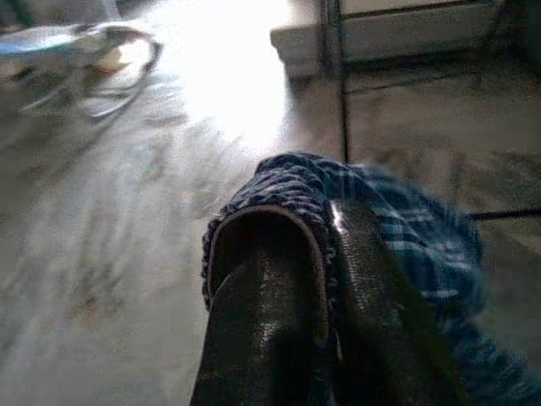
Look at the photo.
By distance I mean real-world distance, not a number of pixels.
Input: I want to know how far pixel (295, 135) is from pixel (527, 386).
Output: distance from pixel (295, 135) to pixel (527, 386) is roughly 1.089 meters
Input: Depth of pixel (398, 248) from the viewer?
Output: The depth of pixel (398, 248) is 0.112 meters.
Input: Which of pixel (295, 135) or pixel (329, 269) is the shorter distance from the camera?
Output: Pixel (295, 135) and pixel (329, 269) differ in depth, and the closer of them is pixel (329, 269).
Input: Say the depth of pixel (527, 386).
Output: The camera sees pixel (527, 386) at a depth of 0.121 meters.
Input: Camera-to-pixel (146, 184) range?
Output: The camera sees pixel (146, 184) at a depth of 1.117 meters.
Input: Which is the more distant of pixel (28, 259) and pixel (122, 357)?
Output: Of pixel (28, 259) and pixel (122, 357), the camera is farther from pixel (28, 259).
Input: distance between pixel (28, 259) and pixel (398, 248)?
Output: Straight-line distance, pixel (28, 259) to pixel (398, 248): 1.086 meters.
